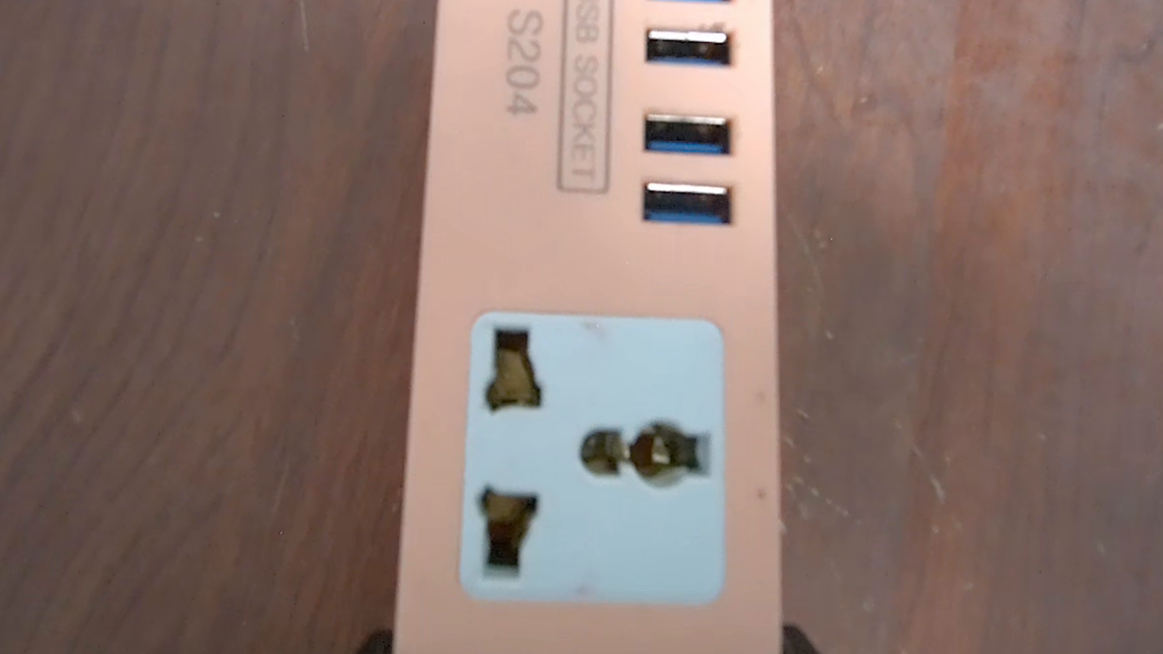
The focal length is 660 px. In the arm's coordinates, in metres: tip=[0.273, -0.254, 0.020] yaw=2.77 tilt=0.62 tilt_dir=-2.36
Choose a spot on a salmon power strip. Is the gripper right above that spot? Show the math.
Salmon power strip: pixel (595, 246)
Where the gripper would land: (554, 568)
Gap right in the picture ≈ -0.003 m
Gap up in the picture ≈ 0.047 m
Picture right, in the arm's axes = (cos(yaw), sin(yaw)) = (cos(2.77), sin(2.77)) = (-0.932, 0.363)
Picture up, in the arm's axes = (-sin(yaw), cos(yaw)) = (-0.363, -0.932)
Move = gap right × picture right + gap up × picture up = -0.003 × (-0.932, 0.363) + 0.047 × (-0.363, -0.932) = (-0.014, -0.045) m
Target = tip + move = (0.273, -0.254) + (-0.014, -0.045) = (0.259, -0.299) m
Distance to move = √((-0.014)² + (-0.045)²) = 0.047 m
Lined up (within 0.02 m)? 0.047 ≥ 0.02, so no
